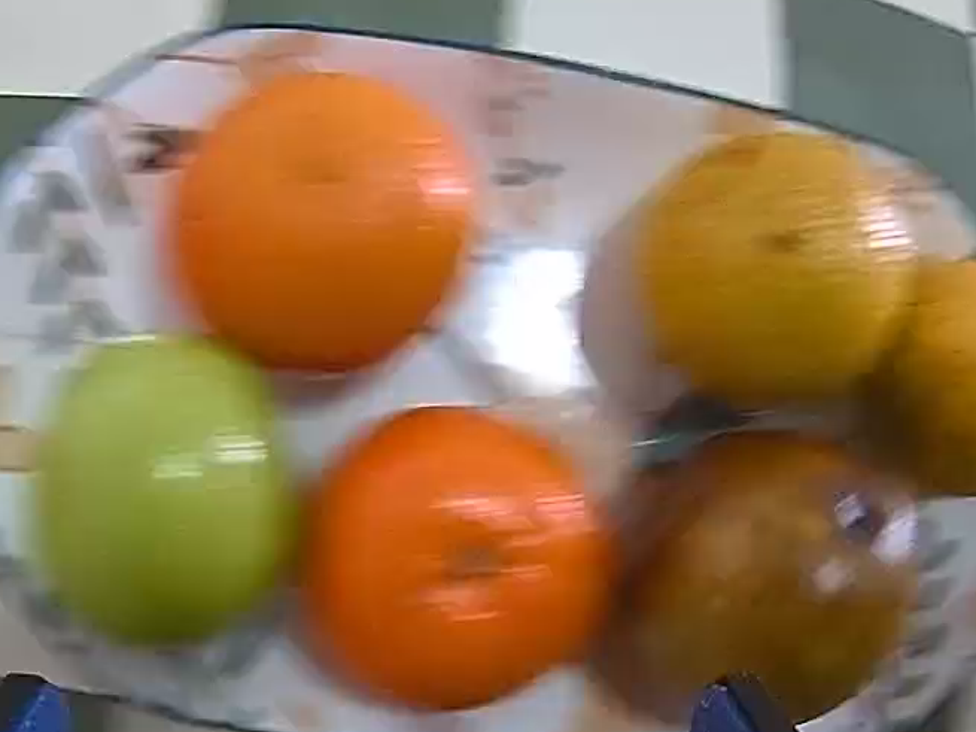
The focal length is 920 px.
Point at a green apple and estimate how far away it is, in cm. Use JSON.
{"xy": [166, 486], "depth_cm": 15.9}
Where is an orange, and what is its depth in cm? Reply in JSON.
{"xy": [322, 218], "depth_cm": 16.4}
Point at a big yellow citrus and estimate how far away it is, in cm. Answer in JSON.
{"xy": [774, 266], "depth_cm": 16.2}
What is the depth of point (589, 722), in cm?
19.7
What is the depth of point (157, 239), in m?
0.21
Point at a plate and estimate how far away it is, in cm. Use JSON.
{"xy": [520, 300], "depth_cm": 21.6}
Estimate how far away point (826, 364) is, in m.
0.17
